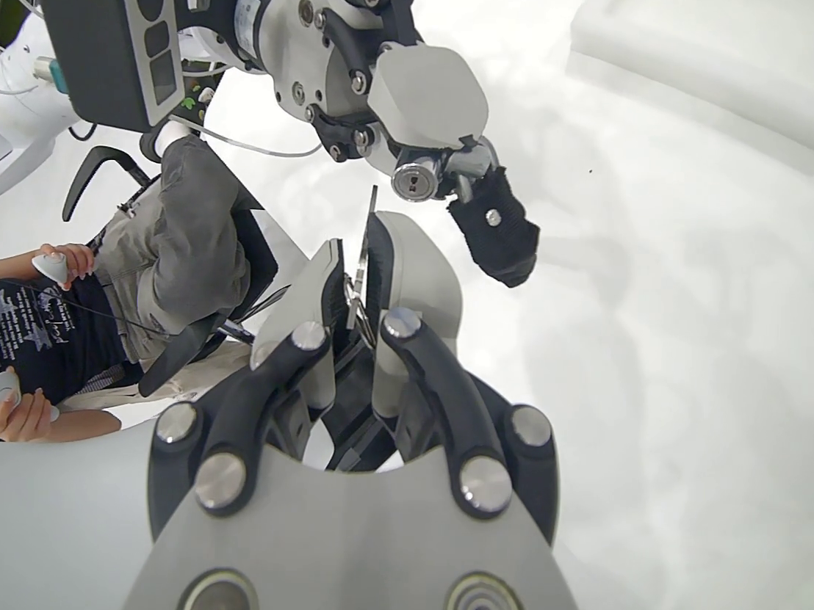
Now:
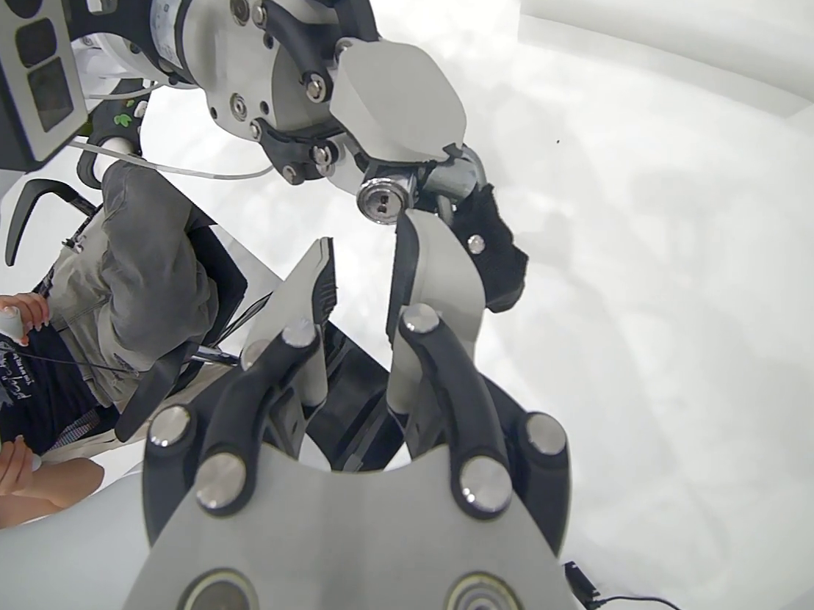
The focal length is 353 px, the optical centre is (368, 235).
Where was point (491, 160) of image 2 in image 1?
[527, 180]
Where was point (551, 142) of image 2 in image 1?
[585, 170]
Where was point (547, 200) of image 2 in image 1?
[575, 223]
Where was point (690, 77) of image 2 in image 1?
[725, 125]
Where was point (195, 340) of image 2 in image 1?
[224, 312]
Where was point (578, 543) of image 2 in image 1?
[566, 558]
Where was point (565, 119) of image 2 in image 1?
[601, 150]
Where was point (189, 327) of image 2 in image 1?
[223, 299]
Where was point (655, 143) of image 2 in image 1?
[684, 183]
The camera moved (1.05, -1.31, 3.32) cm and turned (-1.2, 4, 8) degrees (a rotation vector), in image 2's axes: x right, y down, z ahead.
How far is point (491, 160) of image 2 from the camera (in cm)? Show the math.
Match in image 1: (527, 180)
Lens distortion: small
With the camera's turn undone = (527, 180) rotated by (1.2, -4, -8) degrees = (489, 155)
Shift in y = 155 - 160 = -5 px, too small to triangulate
Depth by eye ≈ 34.9 cm
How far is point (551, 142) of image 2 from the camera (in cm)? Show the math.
Match in image 1: (585, 170)
Lens distortion: small
With the camera's turn undone = (585, 170) rotated by (1.2, -4, -8) degrees = (542, 138)
Shift in x = 542 - 551 = -9 px, too small to triangulate
Depth by eye ≈ 32.5 cm
